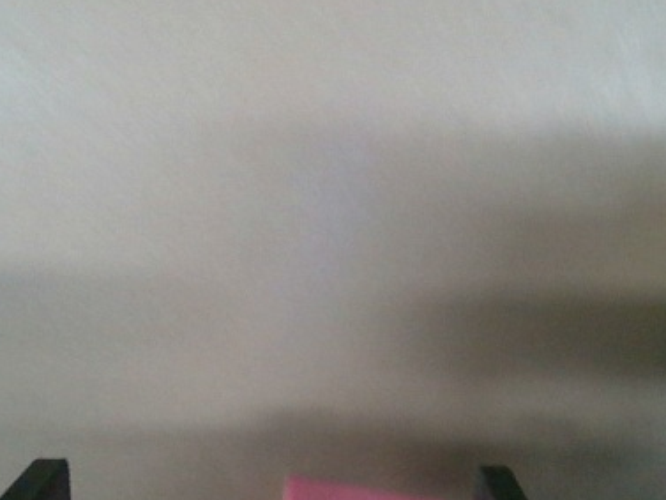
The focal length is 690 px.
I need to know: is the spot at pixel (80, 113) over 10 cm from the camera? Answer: Yes.
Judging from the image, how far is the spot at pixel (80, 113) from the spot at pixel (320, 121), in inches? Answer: Best guess: 3.3 in.
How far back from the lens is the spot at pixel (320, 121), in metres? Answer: 0.239 m or so.
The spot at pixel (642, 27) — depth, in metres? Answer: About 0.240 m from the camera.
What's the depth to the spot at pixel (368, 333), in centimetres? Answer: Depth: 24.6 cm.
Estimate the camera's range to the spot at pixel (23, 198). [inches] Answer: Around 9.4 in.
